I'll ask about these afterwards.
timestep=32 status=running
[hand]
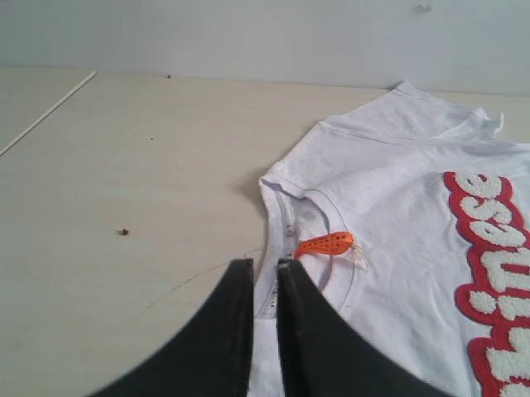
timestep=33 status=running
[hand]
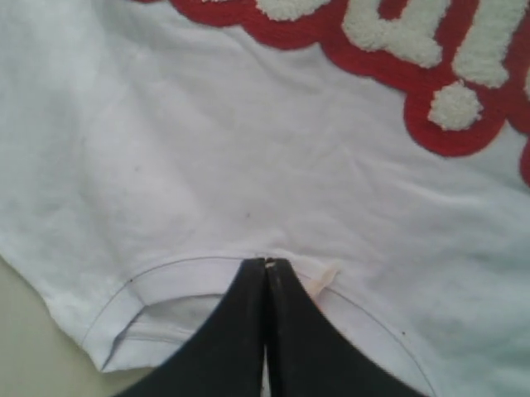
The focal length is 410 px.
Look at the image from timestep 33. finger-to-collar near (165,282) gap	117 millimeters
